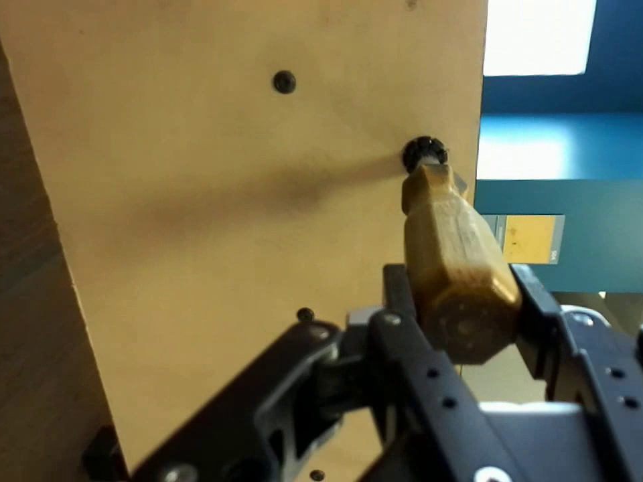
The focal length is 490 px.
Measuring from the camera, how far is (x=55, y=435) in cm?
107.1

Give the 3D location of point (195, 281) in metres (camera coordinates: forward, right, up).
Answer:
(0.364, -0.090, -0.029)

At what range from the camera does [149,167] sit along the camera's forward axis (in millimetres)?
333

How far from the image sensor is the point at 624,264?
1.821 m

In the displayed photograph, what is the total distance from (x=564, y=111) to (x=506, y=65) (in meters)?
0.567

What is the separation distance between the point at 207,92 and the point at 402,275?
21.0cm

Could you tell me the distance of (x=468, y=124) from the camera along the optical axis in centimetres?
29.6

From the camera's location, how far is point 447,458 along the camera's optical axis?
71 mm

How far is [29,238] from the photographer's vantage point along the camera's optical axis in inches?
41.31

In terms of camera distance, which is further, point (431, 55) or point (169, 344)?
point (169, 344)

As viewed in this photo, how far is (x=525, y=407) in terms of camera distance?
95mm

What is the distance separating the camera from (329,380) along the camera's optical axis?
4.51 inches

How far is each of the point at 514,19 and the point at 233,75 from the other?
12.084ft

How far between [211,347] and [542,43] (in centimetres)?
372.4

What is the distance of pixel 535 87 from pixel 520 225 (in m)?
2.181

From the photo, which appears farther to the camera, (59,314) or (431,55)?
(59,314)

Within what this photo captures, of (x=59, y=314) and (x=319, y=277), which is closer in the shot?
(x=319, y=277)

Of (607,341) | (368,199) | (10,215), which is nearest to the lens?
(607,341)

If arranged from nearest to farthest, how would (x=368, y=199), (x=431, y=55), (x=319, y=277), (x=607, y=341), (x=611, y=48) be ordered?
(x=607, y=341) → (x=431, y=55) → (x=368, y=199) → (x=319, y=277) → (x=611, y=48)

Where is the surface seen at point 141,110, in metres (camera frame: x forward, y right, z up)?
(0.319, -0.111, 0.082)

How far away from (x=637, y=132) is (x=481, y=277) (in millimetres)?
3160

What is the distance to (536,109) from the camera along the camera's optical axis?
357.7cm

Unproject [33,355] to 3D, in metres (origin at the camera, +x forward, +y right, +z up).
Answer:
(1.025, -0.564, -0.225)
